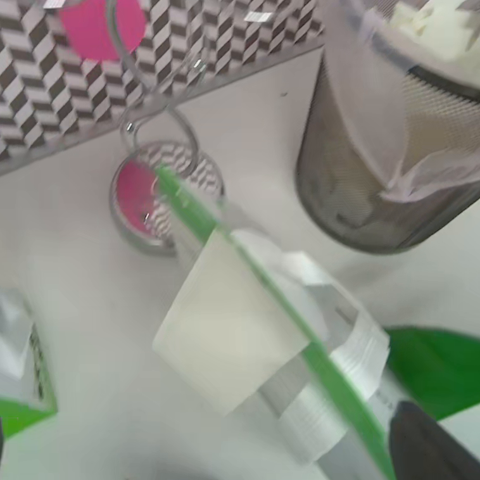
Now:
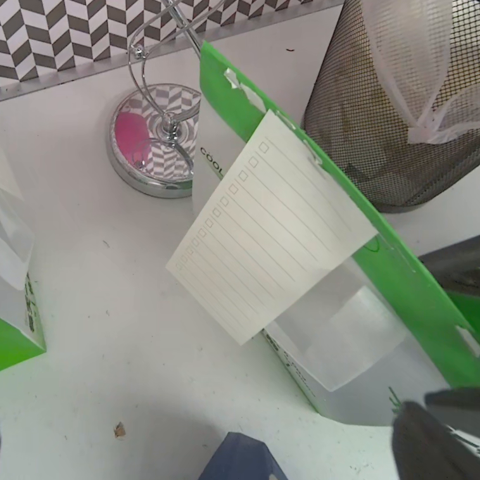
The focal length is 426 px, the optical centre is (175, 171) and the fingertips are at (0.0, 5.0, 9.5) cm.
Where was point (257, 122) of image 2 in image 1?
[207, 235]
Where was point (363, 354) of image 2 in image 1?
[332, 428]
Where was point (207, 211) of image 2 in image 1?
[178, 303]
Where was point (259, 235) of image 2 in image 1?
[222, 327]
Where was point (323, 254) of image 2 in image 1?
[277, 350]
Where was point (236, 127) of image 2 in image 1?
[195, 233]
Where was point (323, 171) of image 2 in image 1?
[263, 285]
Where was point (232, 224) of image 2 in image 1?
[199, 317]
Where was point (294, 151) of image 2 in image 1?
[239, 264]
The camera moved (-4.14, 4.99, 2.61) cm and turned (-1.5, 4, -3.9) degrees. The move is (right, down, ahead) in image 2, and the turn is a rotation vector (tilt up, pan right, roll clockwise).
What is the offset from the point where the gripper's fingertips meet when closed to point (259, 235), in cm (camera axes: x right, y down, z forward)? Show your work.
Match in image 1: (222, 327)
Lens distortion: small, but non-square pixels can throw off triangulation
Depth: about 23.4 cm
Right of the camera: about 4.6 cm
Down from the camera: about 3.3 cm
From the fingertips = (right, down, depth) - fingertips = (4.6, 3.3, 23.4) - (0.0, 5.0, 9.5) = (4.6, -1.7, 13.9) cm
Between the fingers? no
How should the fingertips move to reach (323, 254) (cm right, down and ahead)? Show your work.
Match in image 1: (277, 350)
Lens distortion: small
Without the rotation = (277, 350) rotated by (1.5, -4, 3.9) degrees = (233, 340)
Disparity in x = 233 - 323 = -90 px
Pixels from centre = 233 - 175 = 58 px
Depth = (focal length * move right - pixels from centre * move ahead) / disparity = (426 * (-4.14) - 58 * 2.61) / (-90) = (-1763.64 - 151.38) / (-90) = -1915.02 / (-90) = 21.3 cm
Right of the camera: about 7.3 cm
Down from the camera: about 3.8 cm
From the fingertips = (right, down, depth) - fingertips = (7.3, 3.8, 21.3) - (0.0, 5.0, 9.5) = (7.3, -1.2, 11.8) cm
Between the fingers? no
